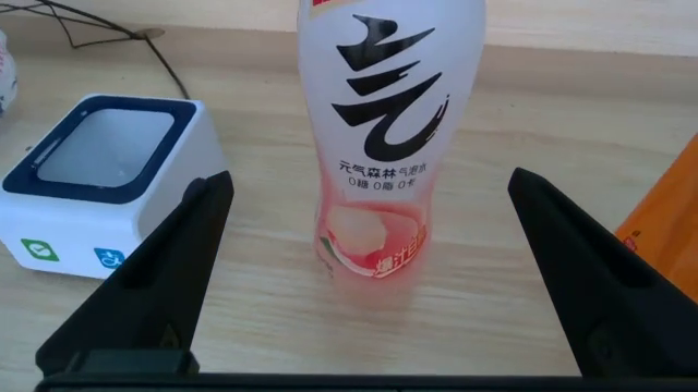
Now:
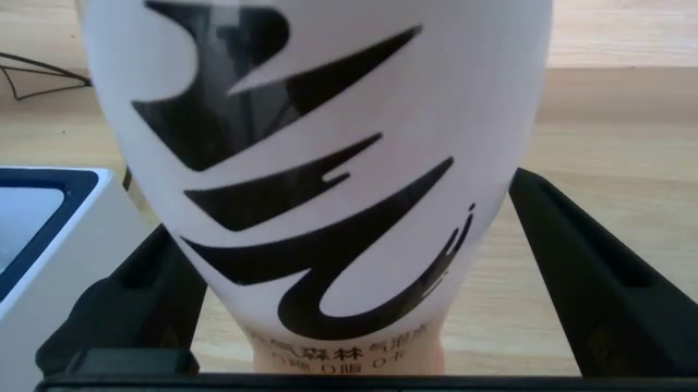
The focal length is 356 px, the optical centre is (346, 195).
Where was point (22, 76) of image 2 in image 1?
[75, 26]
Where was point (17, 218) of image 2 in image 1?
[146, 129]
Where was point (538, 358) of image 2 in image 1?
[497, 251]
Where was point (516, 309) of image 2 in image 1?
[486, 222]
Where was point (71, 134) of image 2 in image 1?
[130, 80]
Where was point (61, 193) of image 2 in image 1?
[171, 116]
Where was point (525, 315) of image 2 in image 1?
[492, 225]
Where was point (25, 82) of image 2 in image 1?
[79, 32]
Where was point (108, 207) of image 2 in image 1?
[202, 128]
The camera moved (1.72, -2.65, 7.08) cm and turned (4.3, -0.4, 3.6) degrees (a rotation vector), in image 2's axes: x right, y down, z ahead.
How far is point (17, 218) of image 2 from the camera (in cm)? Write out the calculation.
Same point in image 1: (146, 129)
Lens distortion: small
Corrected for the turn = (146, 129) rotated by (-4.3, 0.4, -3.6) degrees = (148, 169)
Parallax in x = 148 - 17 = 131 px
Pixels from centre = 148 - 346 = -198 px
Depth = (focal length * move right - pixels from centre * move ahead) / parallax = (356 * 1.72 - (-198) * 7.08) / 131 = (612.32 - (-1401.84)) / 131 = 2014.16 / 131 = 15.4 cm
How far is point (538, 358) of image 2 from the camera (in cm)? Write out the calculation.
Same point in image 1: (497, 251)
Lens distortion: small
Corrected for the turn = (497, 251) rotated by (-4.3, 0.4, -3.6) degrees = (506, 269)
Parallax in y = 269 - 358 = -89 px
Pixels from centre = 269 - 195 = 74 px
Depth = (focal length * move down - pixels from centre * move ahead) / parallax = (356 * (-2.65) - 74 * 7.08) / (-89) = (-943.4 - 523.92) / (-89) = -1467.32 / (-89) = 16.5 cm
